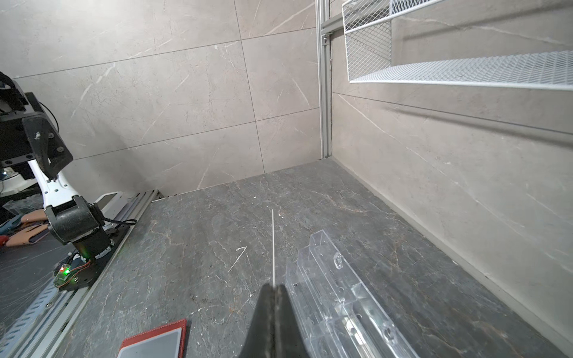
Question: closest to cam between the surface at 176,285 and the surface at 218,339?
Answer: the surface at 218,339

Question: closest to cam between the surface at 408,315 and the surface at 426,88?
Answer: the surface at 408,315

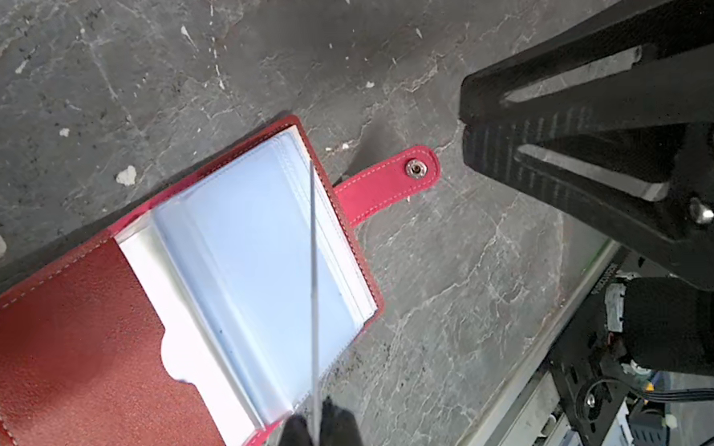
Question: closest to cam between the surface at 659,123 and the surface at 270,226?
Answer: the surface at 659,123

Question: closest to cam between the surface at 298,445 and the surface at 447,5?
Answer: the surface at 298,445

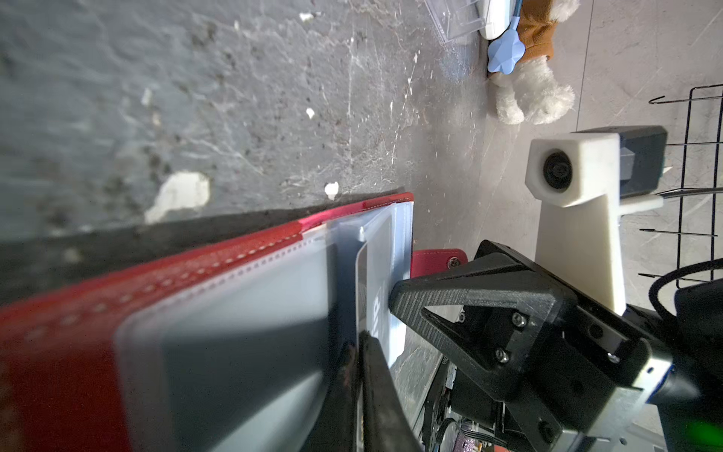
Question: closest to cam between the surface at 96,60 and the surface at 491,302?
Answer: the surface at 96,60

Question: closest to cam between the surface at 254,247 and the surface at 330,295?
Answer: the surface at 254,247

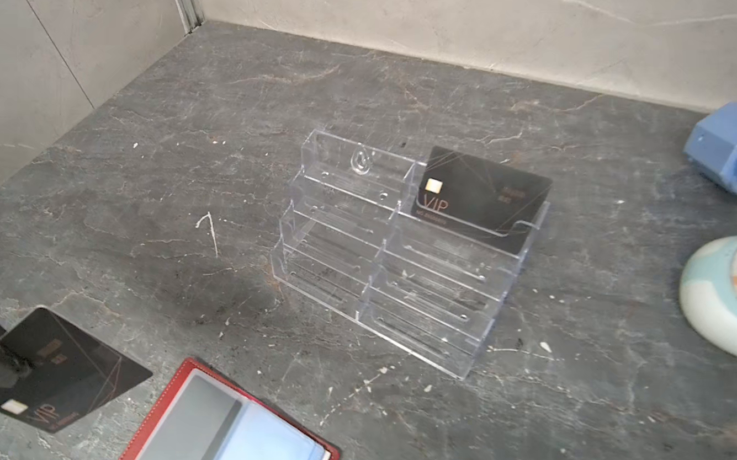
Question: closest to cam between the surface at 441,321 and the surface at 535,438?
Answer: the surface at 535,438

